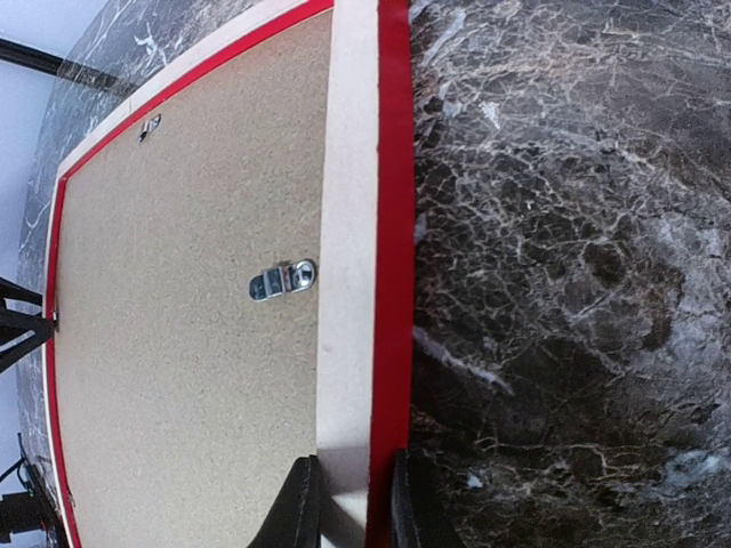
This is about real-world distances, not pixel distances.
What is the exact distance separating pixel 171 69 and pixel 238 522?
21.0 centimetres

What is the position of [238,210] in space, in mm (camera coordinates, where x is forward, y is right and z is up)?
(130, -41, 22)

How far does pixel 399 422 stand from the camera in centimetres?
9.2

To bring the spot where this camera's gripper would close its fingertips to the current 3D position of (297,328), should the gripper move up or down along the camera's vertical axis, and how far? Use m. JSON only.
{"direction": "up", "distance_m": 0.037}

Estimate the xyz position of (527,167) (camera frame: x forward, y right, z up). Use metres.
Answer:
(0.087, 0.042, 0.026)

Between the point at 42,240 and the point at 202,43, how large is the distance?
0.38 meters

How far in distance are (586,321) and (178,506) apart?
0.17 metres

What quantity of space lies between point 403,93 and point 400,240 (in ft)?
0.14

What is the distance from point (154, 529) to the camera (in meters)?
0.16

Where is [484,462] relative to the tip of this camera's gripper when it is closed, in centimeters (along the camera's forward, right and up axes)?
(-0.7, 3.2, 0.5)

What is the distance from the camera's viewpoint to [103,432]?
0.19 m

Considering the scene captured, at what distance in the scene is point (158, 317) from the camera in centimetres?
15.5

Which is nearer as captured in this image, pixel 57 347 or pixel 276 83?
pixel 276 83

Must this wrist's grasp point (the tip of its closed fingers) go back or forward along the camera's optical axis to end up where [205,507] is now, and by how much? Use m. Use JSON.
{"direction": "forward", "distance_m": 0.038}

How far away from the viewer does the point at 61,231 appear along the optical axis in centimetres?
27.1

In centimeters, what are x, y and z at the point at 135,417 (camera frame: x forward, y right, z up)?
(16.5, -10.9, -7.1)

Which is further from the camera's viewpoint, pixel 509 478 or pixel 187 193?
pixel 187 193

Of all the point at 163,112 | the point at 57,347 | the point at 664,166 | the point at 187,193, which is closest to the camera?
the point at 664,166

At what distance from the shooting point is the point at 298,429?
0.11 meters

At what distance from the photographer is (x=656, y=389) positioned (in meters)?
0.07

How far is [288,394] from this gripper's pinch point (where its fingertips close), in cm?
3.1

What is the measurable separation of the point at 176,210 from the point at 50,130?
506 millimetres

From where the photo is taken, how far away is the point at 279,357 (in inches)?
4.48

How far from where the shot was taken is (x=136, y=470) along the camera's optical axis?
16.5cm

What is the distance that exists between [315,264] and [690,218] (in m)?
0.10

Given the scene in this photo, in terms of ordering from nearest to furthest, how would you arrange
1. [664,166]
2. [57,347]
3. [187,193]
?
1. [664,166]
2. [187,193]
3. [57,347]
